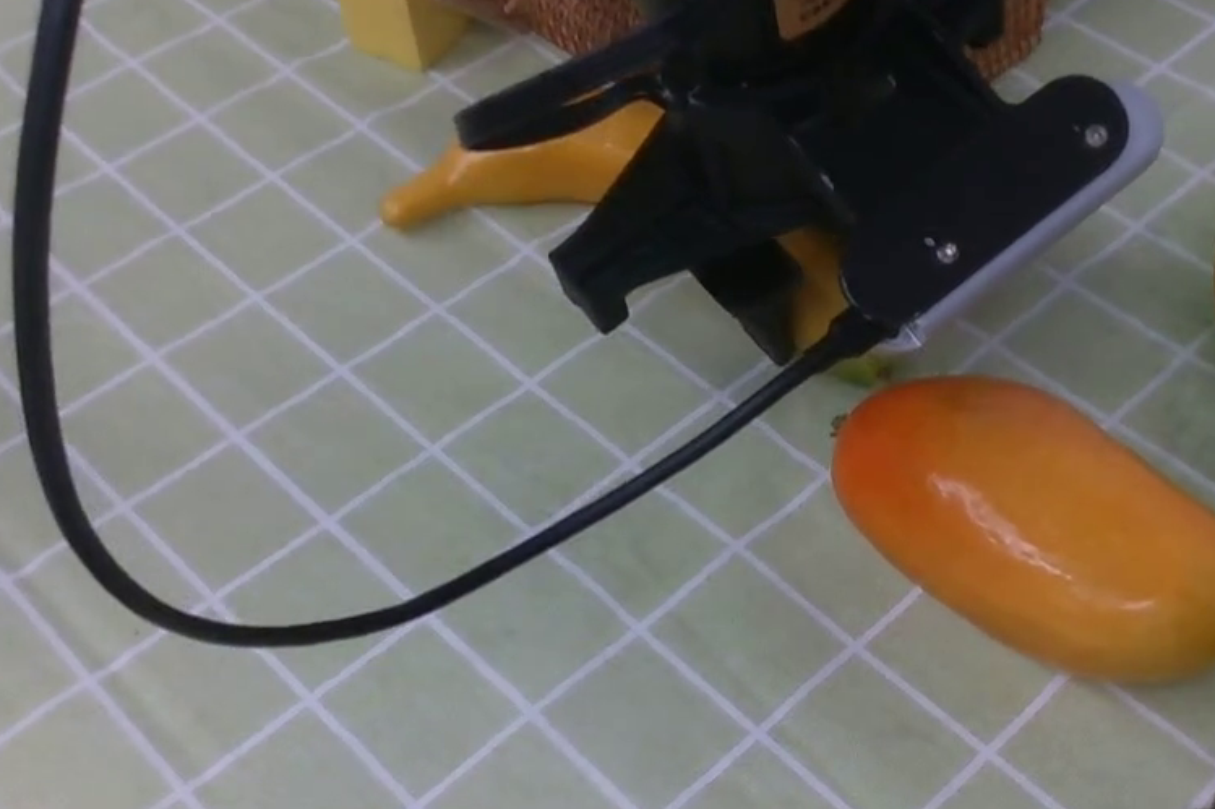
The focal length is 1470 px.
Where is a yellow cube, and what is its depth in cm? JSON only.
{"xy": [404, 28], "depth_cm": 55.8}
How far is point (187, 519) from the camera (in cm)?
44.9
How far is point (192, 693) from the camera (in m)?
0.412
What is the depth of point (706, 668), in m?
0.413
